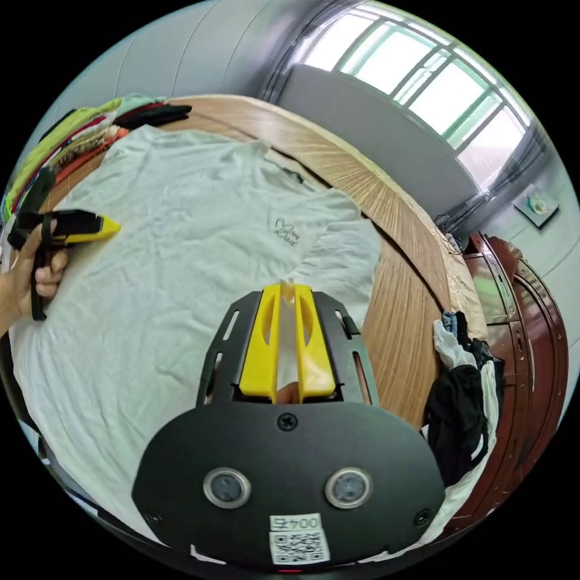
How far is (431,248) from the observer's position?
66.9 cm

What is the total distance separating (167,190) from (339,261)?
351mm

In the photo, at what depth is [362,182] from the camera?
589 mm

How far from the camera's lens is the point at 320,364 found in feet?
0.225

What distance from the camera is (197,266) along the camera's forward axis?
20.4cm

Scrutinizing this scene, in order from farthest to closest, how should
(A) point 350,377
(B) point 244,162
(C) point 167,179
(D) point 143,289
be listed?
(B) point 244,162 > (C) point 167,179 > (D) point 143,289 > (A) point 350,377

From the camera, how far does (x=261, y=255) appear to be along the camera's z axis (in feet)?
0.834

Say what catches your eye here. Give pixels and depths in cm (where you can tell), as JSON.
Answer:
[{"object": "dark red wooden cabinet", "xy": [532, 339]}, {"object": "white t-shirt", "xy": [200, 242], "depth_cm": 21.8}, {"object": "bamboo mat", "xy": [393, 284], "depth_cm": 38.4}, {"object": "large window", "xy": [435, 78]}]

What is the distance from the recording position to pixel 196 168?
0.268 meters

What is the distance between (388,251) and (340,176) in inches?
13.05

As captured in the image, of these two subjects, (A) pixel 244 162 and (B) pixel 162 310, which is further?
(A) pixel 244 162

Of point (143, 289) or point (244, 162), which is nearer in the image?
point (143, 289)

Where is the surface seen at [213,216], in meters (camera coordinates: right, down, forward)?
(-0.127, -0.127, 0.243)

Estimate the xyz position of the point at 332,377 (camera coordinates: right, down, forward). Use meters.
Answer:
(0.017, 0.035, 0.063)

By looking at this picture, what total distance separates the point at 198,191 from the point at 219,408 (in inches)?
13.30

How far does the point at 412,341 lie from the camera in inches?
13.42

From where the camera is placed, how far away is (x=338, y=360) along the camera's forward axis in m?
0.069

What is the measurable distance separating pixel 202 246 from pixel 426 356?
0.564 m
